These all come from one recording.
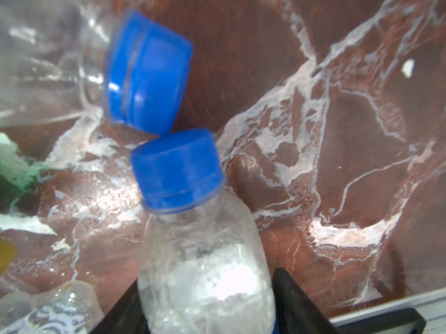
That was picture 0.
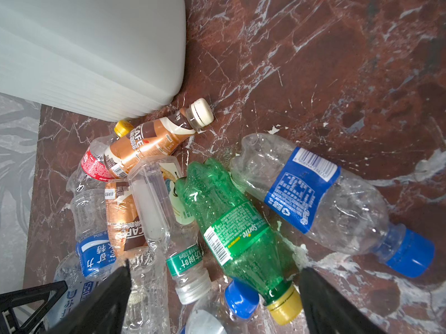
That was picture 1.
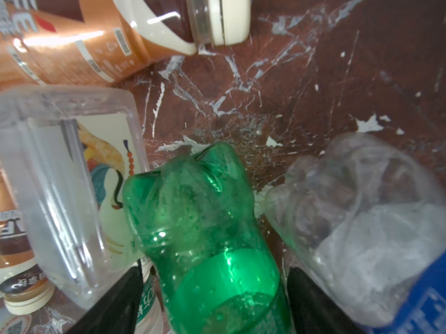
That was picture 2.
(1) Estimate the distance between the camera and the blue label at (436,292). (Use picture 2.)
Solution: 6.8 centimeters
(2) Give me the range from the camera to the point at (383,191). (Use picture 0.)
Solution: 12.1 centimeters
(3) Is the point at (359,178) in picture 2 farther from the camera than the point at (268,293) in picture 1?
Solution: no
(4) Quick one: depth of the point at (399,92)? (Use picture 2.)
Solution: 10.1 centimeters
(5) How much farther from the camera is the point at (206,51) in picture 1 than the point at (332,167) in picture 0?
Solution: 17.3 centimeters
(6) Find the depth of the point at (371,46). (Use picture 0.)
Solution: 8.8 centimeters
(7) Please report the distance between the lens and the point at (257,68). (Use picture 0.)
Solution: 8.3 centimeters
